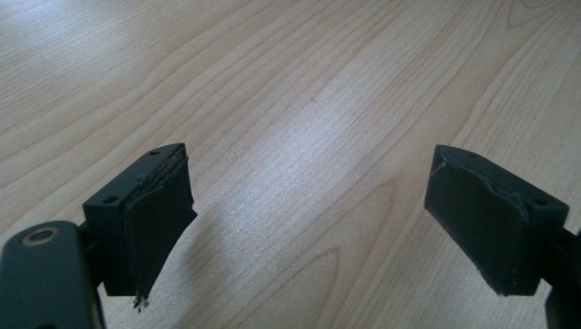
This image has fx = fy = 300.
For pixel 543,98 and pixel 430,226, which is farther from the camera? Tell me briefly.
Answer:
Pixel 543,98 is more distant.
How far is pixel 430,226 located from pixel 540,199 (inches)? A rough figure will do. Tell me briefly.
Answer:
It's about 2 inches.
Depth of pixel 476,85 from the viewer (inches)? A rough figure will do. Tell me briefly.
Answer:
6 inches or so.
